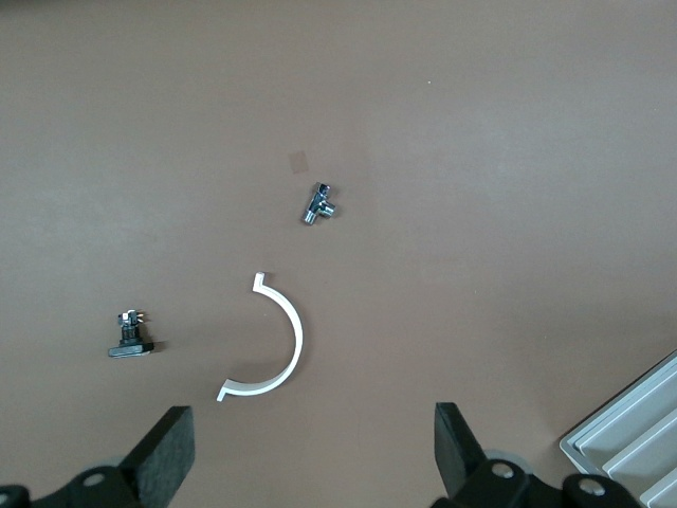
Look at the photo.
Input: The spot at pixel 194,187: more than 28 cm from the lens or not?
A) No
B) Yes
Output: B) Yes
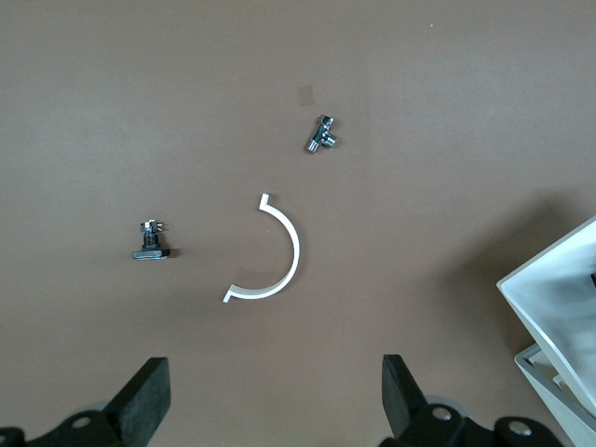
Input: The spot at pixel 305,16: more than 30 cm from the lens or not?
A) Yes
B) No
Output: A) Yes
